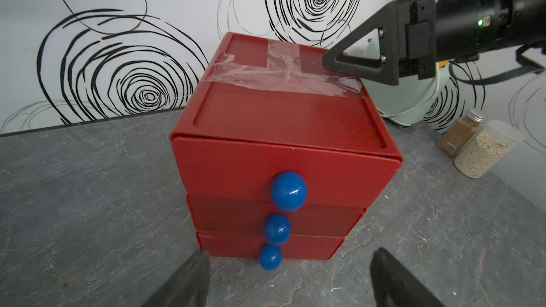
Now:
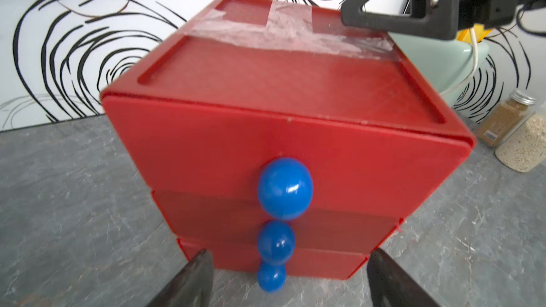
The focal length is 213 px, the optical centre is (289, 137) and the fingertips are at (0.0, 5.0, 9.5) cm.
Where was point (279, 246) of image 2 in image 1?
[280, 231]
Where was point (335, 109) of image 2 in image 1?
[319, 139]
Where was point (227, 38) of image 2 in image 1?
[241, 82]
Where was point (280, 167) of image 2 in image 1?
[285, 177]
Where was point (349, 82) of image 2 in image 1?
[328, 117]
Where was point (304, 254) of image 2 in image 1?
[295, 238]
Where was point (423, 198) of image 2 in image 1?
[376, 195]
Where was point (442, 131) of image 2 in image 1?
[383, 153]
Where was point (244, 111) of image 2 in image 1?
[264, 144]
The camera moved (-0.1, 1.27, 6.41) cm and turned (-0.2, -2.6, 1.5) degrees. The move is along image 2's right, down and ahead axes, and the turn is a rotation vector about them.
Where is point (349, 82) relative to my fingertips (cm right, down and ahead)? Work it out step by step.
In image 1: (328, 117)
Lens distortion: small
With the camera's turn undone = (328, 117) rotated by (0.2, 2.6, -1.5) degrees = (338, 115)
Shift in y = 115 - 82 = 33 px
Pixels from centre = 115 - 137 = -22 px
Depth = (focal length · move down - pixels from centre · move ahead) / shift = (213 · 1.27 - (-22) · 6.41) / 33 = (270.51 - (-141.02)) / 33 = 411.53 / 33 = 12.5 cm
Right of the camera ≈ 3.5 cm
Down from the camera ≈ -3.0 cm
From the fingertips = (right, down, depth) - fingertips = (3.5, -3.0, 12.5) - (0.0, 5.0, 9.5) = (3.5, -8.0, 3.0) cm
Between the fingers? no
